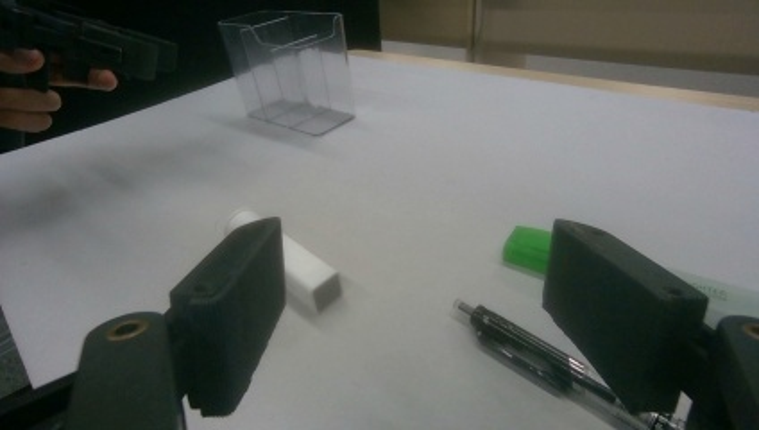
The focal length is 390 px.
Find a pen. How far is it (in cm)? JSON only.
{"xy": [512, 344], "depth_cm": 17.3}
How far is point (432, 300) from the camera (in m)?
0.208
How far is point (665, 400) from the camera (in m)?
0.069
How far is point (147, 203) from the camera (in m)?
0.317
